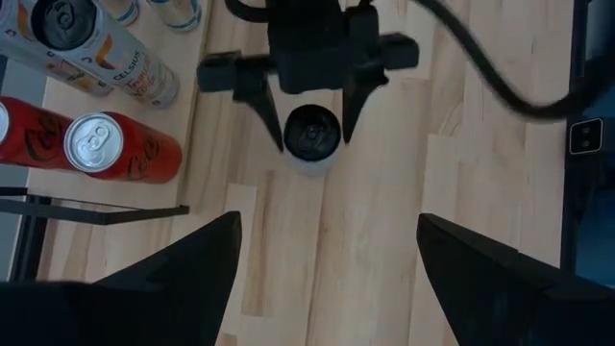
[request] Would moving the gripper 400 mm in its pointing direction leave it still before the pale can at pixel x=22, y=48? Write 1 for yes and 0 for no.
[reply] 0
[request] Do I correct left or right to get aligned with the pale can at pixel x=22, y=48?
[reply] Confirmed: left.
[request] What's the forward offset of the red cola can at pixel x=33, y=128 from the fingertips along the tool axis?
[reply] Roughly 19.4 cm.
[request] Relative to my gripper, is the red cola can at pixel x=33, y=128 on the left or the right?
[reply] The red cola can at pixel x=33, y=128? left.
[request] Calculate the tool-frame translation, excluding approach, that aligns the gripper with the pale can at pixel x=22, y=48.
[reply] Move 27.4 cm left and 6.8 cm up.
